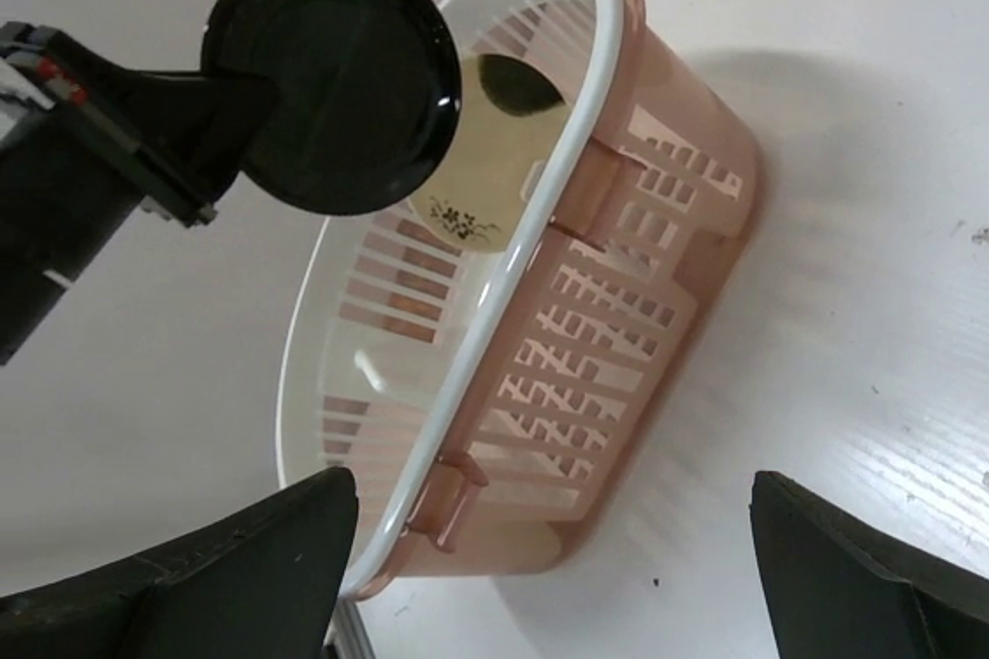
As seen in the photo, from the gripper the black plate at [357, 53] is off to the left.
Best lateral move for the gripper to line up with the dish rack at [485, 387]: left.
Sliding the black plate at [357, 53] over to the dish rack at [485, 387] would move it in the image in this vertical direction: down.
